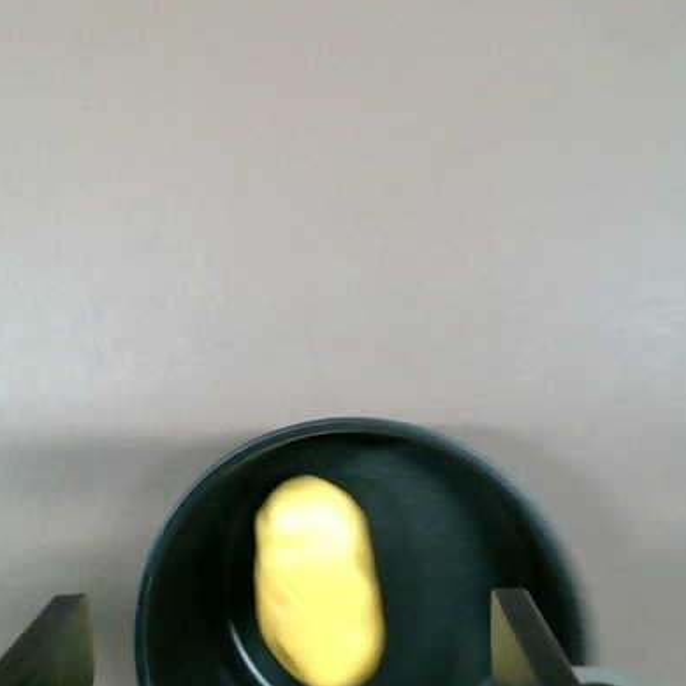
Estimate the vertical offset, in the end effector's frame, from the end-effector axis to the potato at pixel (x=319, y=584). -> It's 5.1 centimeters down in the gripper's frame.
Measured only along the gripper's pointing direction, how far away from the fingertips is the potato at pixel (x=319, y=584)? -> I'd say 11.7 centimeters.
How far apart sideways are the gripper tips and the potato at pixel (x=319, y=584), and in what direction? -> Around 0.5 centimeters right.
